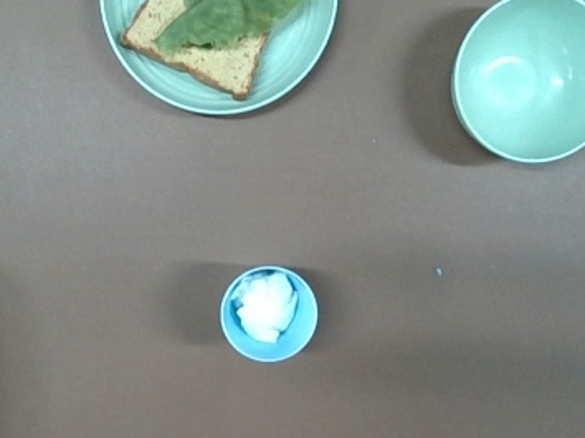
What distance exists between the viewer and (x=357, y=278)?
59.3cm

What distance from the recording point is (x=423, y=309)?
0.599m

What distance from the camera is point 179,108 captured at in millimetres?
572

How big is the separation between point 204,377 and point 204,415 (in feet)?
0.121

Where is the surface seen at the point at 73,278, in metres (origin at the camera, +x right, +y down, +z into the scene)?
(-0.201, 0.054, 0.569)

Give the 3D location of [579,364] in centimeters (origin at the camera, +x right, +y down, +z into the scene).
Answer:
(26.6, 13.7, 61.5)

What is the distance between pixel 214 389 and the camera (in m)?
0.585

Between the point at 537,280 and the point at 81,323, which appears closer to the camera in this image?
the point at 81,323

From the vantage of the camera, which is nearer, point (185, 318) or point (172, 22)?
point (172, 22)

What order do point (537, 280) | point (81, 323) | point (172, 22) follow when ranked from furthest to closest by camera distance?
point (537, 280) → point (81, 323) → point (172, 22)

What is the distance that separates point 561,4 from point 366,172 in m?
0.201

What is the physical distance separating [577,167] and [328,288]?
0.247 m

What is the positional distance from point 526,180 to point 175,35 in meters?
0.334

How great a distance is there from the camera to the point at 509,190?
0.602 meters

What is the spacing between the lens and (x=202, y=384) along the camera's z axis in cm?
58.4

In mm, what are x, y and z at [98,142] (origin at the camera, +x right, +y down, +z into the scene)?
(-174, -68, 566)

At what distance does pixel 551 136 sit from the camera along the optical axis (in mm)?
578

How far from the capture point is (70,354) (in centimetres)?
57.1

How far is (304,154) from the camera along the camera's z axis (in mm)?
584

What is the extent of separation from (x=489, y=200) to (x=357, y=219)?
0.120 metres

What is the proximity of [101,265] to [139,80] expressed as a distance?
0.167 metres

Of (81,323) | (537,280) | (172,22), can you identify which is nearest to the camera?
(172,22)

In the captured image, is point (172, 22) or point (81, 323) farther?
point (81, 323)
